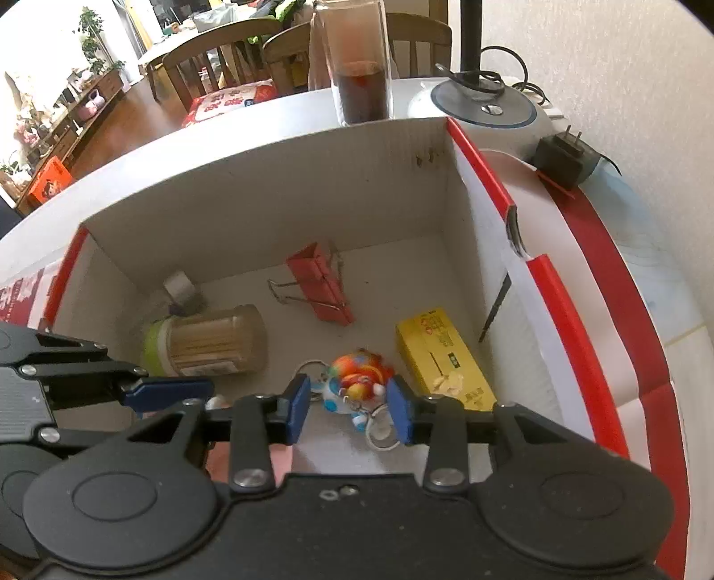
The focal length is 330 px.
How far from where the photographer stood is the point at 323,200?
0.718 feet

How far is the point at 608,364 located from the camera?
7.36 inches

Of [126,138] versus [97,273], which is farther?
[126,138]

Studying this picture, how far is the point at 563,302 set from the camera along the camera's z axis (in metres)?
0.103

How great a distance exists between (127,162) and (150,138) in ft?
7.180

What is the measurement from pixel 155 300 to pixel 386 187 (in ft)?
0.684

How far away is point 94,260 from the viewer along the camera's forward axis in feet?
0.649

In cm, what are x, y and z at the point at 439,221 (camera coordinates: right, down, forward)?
(6.8, -6.5, 24.4)

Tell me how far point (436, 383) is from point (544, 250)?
15.9 cm

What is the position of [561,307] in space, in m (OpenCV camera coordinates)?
(0.076, 0.000, 0.103)

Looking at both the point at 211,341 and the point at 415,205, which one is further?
the point at 415,205

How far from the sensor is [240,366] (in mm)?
195

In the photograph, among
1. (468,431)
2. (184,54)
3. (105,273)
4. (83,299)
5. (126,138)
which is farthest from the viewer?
(126,138)

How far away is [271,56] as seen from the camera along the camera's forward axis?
0.606m

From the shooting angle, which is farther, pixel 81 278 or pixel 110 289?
pixel 110 289

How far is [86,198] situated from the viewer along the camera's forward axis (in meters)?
0.397

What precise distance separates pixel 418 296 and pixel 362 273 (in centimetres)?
4.6

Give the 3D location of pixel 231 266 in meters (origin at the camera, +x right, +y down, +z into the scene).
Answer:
(-0.096, -0.032, 0.254)

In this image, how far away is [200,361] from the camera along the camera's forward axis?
19.1 cm

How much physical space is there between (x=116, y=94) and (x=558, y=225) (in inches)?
180.18

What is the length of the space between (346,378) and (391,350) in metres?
0.054

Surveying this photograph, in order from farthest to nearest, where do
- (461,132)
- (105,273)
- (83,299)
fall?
(105,273) > (83,299) > (461,132)

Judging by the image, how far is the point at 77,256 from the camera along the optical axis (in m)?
0.178
